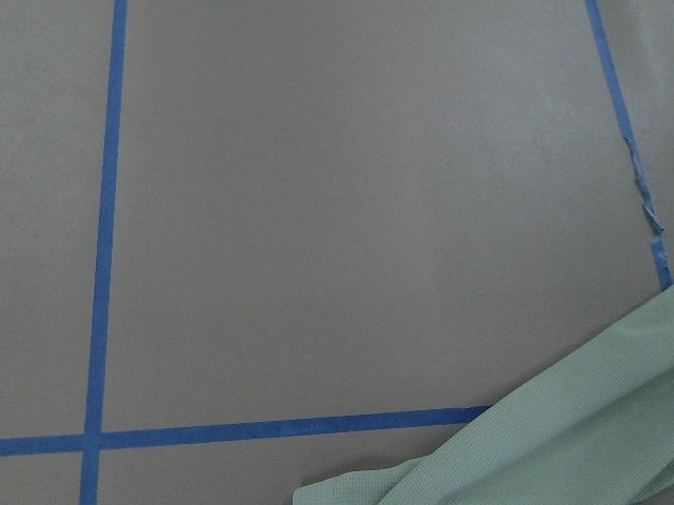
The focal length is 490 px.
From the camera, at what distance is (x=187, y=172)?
351 millimetres

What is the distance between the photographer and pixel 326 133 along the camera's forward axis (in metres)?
0.369

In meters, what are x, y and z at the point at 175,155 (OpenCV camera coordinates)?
(-0.117, -0.072, 0.353)

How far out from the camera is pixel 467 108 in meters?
0.386

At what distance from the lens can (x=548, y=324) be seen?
0.342 m

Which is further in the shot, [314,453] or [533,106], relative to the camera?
[533,106]

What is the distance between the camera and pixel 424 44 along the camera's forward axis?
15.72 inches

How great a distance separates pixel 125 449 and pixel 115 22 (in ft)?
1.029

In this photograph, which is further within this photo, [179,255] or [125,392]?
[179,255]

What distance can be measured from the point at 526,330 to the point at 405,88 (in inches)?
8.04

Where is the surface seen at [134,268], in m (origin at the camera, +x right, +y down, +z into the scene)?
(-0.136, 0.009, 0.328)

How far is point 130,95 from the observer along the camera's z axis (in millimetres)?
363

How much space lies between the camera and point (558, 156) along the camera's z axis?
1.250 ft

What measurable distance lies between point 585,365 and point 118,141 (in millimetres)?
359

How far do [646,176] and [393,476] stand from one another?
0.299 metres

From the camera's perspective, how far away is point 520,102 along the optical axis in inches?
15.42

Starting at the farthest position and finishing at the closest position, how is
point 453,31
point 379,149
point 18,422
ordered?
point 453,31
point 379,149
point 18,422

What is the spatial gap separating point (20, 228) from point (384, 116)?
0.884ft

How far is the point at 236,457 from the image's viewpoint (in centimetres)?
30.1

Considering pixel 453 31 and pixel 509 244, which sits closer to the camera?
pixel 509 244

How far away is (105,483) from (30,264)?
148 mm

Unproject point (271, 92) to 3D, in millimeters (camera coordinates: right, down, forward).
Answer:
(-51, -125, 375)

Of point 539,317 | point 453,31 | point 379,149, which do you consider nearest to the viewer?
point 539,317
